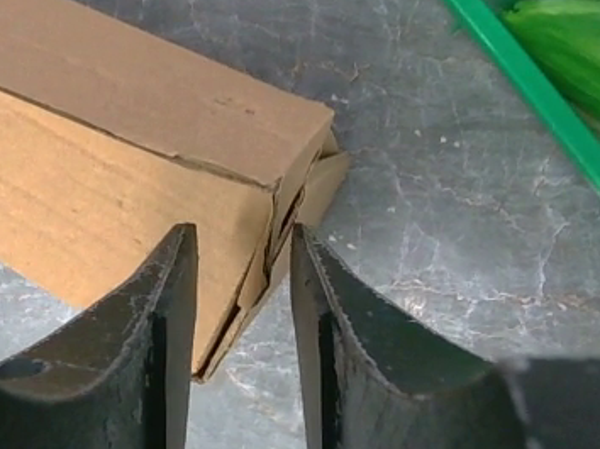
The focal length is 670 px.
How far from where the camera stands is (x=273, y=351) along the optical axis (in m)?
0.363

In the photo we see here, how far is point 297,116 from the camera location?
0.172m

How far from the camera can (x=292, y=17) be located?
35.2 centimetres

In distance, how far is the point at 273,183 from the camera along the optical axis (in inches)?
6.12

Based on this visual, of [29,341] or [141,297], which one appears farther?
[29,341]

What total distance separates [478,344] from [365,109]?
134 millimetres

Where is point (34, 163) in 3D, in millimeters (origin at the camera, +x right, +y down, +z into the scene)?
(-71, -16, 171)

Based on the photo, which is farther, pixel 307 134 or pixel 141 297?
pixel 307 134

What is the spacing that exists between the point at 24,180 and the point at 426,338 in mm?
128

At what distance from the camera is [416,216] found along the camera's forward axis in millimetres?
352

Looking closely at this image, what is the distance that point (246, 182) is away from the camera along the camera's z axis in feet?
0.511

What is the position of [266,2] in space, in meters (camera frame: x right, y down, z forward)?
(-0.018, -0.121, 0.352)

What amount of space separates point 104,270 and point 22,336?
22.8 cm

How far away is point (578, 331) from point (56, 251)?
10.60 inches

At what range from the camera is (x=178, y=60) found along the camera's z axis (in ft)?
0.589

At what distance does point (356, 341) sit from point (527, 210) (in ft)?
0.930

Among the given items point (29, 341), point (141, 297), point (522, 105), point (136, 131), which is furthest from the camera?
point (29, 341)

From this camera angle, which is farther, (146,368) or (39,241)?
(39,241)

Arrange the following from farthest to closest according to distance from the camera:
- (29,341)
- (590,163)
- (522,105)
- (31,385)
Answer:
(29,341) → (522,105) → (590,163) → (31,385)

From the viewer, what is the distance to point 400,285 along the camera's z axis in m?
0.355

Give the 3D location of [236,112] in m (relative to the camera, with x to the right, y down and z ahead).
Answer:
(-0.017, -0.029, 0.170)

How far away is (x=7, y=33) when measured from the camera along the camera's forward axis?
175mm
